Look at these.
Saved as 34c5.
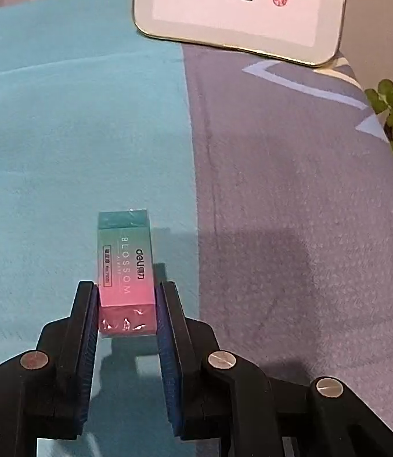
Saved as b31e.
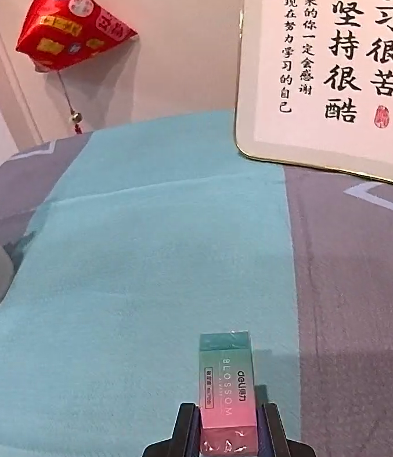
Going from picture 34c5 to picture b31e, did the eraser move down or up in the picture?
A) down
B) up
A) down
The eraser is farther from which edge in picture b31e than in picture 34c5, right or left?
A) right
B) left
B) left
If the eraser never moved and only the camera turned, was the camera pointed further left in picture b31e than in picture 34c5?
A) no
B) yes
B) yes
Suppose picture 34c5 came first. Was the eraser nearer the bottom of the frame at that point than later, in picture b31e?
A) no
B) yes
A) no
